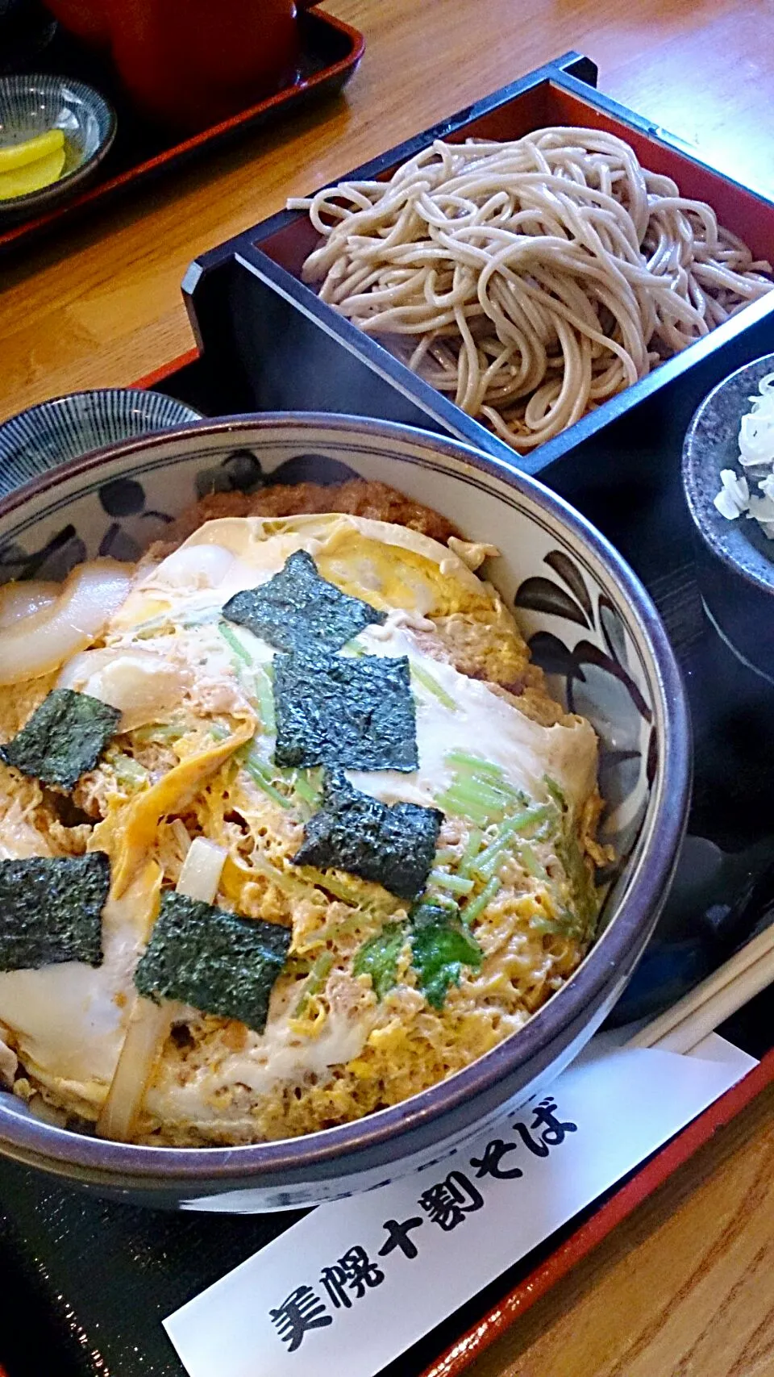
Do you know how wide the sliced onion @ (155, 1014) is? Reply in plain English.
0.9 centimetres wide.

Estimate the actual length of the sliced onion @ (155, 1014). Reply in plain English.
My estimate is 6.3 centimetres.

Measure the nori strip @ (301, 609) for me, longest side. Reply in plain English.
It's 3.7 centimetres long.

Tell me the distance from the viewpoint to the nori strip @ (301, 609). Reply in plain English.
The camera is 35.9 centimetres from the nori strip @ (301, 609).

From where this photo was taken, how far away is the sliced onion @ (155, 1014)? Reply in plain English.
Approximately 31.6 centimetres.

